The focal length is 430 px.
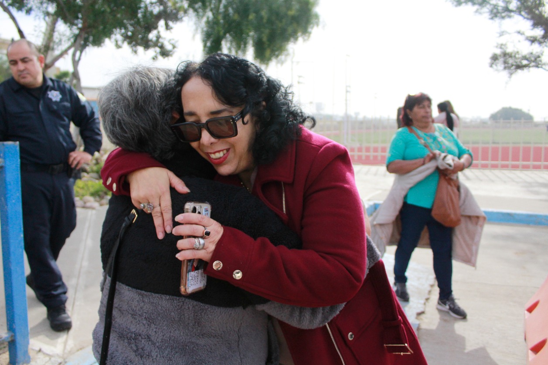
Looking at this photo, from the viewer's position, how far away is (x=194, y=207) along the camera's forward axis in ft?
3.92

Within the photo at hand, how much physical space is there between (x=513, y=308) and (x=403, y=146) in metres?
1.63

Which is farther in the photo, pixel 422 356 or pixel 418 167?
pixel 418 167

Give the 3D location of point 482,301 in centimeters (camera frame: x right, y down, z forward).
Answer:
(182, 104, 377)

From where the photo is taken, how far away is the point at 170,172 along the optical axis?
1360 mm

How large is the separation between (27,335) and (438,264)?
300 cm

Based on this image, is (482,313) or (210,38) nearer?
(482,313)

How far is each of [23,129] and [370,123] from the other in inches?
473

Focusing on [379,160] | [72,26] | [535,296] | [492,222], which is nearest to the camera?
[535,296]

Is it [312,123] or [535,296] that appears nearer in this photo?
[312,123]

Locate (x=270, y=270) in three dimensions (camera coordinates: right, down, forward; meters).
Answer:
(-0.01, 0.24, 1.16)

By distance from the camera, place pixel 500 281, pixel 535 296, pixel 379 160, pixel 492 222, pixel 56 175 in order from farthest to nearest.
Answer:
1. pixel 379 160
2. pixel 492 222
3. pixel 500 281
4. pixel 56 175
5. pixel 535 296

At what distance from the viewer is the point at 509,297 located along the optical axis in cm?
382

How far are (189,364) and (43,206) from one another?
2431 millimetres

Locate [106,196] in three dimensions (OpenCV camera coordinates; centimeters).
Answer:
(-287, 24, 735)

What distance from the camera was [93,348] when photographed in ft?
4.58

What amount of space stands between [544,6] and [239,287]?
42.1 feet

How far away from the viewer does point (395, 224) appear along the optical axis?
12.5ft

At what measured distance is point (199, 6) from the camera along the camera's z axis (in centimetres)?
1291

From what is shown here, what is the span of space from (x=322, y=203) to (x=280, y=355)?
27.3 inches

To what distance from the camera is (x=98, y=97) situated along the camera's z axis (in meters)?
1.45

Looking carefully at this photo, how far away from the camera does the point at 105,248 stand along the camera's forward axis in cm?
132

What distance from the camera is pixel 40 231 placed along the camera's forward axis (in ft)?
10.3
